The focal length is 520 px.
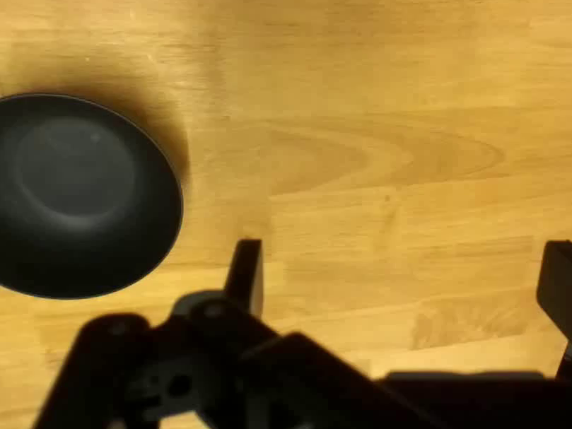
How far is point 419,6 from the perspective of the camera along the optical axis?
1.368ft

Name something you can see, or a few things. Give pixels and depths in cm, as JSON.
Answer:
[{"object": "bowl", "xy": [73, 179], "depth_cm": 43.5}]

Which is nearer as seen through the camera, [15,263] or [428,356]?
[15,263]

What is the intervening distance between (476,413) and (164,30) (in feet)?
1.228

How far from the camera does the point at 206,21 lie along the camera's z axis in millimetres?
396

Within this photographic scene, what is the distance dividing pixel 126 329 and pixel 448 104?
1.379 feet

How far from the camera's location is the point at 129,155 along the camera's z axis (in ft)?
1.413

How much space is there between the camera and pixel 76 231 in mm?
452

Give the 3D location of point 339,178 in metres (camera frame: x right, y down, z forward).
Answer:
(0.050, -0.034, 0.485)

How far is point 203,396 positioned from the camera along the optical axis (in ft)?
0.385

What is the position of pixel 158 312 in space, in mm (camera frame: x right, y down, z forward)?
(-127, 98, 527)

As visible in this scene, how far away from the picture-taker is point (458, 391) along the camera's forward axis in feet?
0.303

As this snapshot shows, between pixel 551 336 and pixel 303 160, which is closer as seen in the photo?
pixel 303 160

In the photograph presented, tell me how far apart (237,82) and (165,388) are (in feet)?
1.122

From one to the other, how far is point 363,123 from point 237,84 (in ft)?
0.388

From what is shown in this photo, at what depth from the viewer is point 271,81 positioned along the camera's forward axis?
42.8cm

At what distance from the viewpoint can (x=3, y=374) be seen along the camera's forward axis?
1.745 feet

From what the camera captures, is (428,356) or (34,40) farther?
(428,356)
